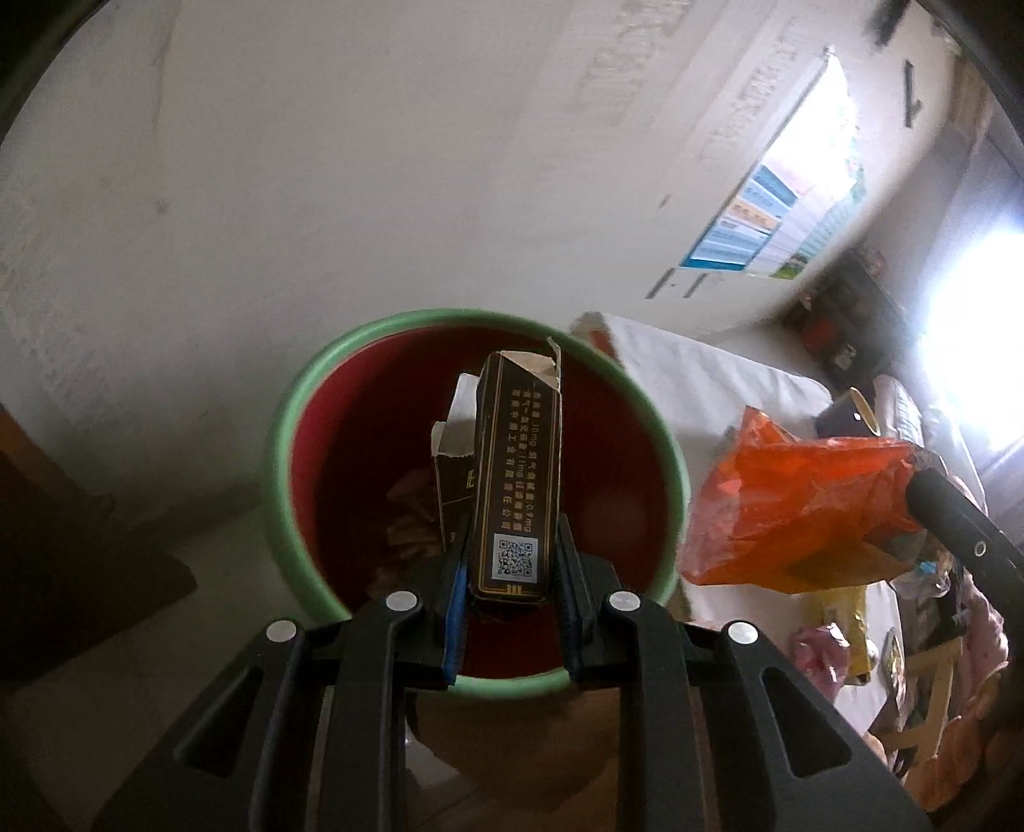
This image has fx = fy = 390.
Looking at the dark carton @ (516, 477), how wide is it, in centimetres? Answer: 2.2 cm
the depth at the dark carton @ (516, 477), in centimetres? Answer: 10.4 cm
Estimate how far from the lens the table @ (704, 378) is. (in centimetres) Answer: 38.1 cm
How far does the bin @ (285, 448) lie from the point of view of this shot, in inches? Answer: 6.2 in
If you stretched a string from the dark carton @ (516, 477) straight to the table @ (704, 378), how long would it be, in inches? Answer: 13.8 in
